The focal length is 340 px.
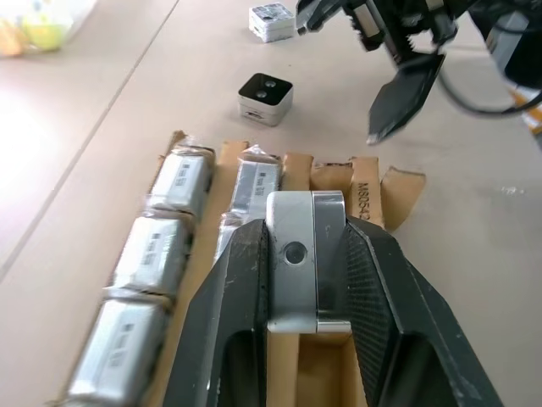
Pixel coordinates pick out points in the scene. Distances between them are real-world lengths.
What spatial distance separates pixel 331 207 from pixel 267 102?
20.8 centimetres

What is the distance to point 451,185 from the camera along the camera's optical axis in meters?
0.241

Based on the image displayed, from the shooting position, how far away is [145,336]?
0.144 metres

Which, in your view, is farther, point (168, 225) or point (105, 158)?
point (105, 158)

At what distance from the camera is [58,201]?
0.226m

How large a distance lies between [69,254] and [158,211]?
0.069 m

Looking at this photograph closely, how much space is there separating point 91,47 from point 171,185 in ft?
0.808

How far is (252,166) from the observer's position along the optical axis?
200mm

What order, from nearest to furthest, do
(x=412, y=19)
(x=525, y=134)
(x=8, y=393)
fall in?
1. (x=8, y=393)
2. (x=412, y=19)
3. (x=525, y=134)

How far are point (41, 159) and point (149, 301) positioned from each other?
0.171 m

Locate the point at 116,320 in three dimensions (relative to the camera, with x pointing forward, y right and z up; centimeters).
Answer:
(14.6, -6.8, -5.1)

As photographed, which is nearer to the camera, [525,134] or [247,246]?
[247,246]

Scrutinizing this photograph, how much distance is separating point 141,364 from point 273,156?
5.14 inches

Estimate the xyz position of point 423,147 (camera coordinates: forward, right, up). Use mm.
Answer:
(265, 122, 46)

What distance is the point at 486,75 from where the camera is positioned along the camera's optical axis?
1.069 ft

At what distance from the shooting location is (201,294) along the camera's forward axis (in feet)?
0.223

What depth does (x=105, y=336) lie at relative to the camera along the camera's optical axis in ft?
0.465

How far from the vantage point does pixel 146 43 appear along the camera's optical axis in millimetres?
351

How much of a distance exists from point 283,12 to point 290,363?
1.216 ft

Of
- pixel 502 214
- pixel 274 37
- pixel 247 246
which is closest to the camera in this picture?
pixel 247 246

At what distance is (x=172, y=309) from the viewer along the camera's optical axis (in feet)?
0.526

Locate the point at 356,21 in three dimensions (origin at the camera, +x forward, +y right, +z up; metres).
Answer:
(0.197, 0.051, 0.110)
